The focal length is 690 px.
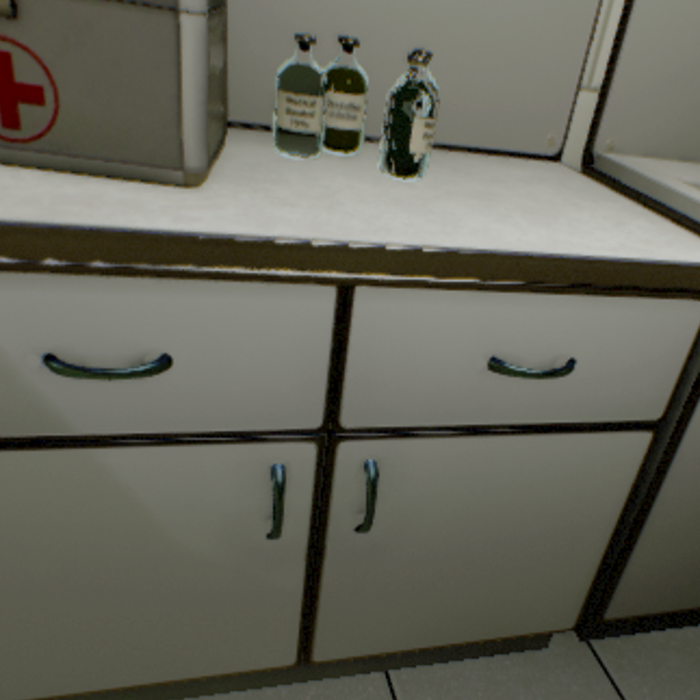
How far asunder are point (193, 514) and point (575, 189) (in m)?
0.90

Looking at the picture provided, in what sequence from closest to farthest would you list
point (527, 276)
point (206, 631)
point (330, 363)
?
point (527, 276) → point (330, 363) → point (206, 631)

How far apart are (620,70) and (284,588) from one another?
4.03 feet

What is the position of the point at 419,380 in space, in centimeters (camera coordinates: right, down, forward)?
(11, 5, 103)

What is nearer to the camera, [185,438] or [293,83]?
[185,438]

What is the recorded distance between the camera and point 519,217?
3.53ft

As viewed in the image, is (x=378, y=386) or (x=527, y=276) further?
(x=378, y=386)

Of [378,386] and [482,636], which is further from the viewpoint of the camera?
[482,636]

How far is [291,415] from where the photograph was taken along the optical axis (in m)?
1.01

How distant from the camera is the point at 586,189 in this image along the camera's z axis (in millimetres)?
1334

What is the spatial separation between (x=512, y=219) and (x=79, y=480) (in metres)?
0.73

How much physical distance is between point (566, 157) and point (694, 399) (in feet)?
2.08

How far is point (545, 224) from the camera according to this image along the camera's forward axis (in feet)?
3.48

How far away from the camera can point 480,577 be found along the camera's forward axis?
1271 millimetres

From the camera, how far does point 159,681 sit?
1.21m

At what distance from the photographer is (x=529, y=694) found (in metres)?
1.38

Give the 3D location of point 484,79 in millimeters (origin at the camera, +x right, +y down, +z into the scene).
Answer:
(273, -524, 1443)

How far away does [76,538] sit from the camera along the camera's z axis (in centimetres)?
103

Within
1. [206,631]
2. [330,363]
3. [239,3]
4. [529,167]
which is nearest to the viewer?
[330,363]

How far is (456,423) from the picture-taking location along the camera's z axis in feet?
3.56

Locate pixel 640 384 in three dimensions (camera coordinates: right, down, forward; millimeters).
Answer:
(490, 62, 1131)

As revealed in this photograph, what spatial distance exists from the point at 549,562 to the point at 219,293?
0.83 metres

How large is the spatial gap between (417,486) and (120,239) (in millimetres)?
600
